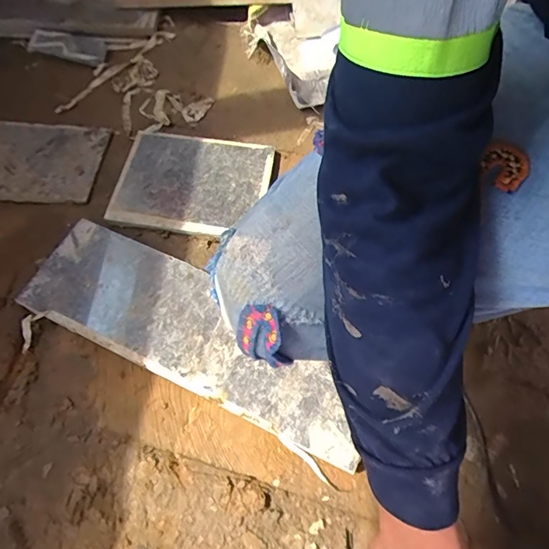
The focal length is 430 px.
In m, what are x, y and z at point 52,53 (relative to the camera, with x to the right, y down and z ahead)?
(-0.409, -0.406, 0.795)

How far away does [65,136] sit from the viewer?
743 mm

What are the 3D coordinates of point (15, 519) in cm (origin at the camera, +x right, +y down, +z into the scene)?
(-28.9, 27.5, 48.3)

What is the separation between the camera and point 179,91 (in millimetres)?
799

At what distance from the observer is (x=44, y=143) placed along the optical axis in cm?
72.2

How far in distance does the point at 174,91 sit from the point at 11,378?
55.0 centimetres

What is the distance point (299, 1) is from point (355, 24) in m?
0.73

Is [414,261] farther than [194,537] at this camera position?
No

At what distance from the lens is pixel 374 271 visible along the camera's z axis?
0.24 meters

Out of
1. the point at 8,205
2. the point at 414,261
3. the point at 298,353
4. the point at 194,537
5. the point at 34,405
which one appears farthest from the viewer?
the point at 8,205

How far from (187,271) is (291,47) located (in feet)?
1.75

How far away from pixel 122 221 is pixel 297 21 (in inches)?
20.89

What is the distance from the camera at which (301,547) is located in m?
0.46

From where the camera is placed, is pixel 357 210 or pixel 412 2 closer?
pixel 412 2

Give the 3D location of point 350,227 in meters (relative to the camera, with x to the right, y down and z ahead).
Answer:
(0.042, -0.026, 0.240)

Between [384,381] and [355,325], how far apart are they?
0.04 meters

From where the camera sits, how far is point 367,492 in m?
0.50

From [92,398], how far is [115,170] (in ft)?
1.20

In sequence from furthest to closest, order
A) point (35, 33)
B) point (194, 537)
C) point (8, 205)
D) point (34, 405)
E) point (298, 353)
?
point (35, 33)
point (8, 205)
point (34, 405)
point (194, 537)
point (298, 353)

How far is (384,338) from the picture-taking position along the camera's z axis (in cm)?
24.7

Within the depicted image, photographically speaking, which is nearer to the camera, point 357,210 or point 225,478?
point 357,210

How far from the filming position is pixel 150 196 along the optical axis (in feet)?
2.23

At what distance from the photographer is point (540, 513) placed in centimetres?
47.4
